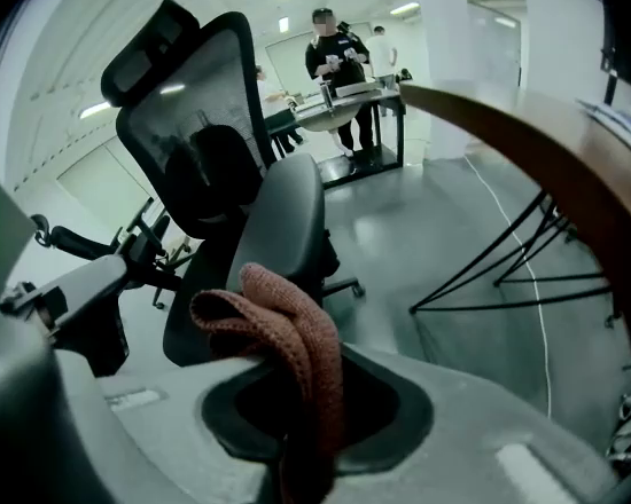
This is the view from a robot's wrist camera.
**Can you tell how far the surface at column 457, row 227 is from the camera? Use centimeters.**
Around 80.3 centimetres.

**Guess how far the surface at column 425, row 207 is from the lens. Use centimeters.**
94.4 centimetres, roughly.

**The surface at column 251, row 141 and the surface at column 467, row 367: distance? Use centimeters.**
They're about 103.3 centimetres apart.

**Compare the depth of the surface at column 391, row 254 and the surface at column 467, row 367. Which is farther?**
The surface at column 391, row 254 is farther.

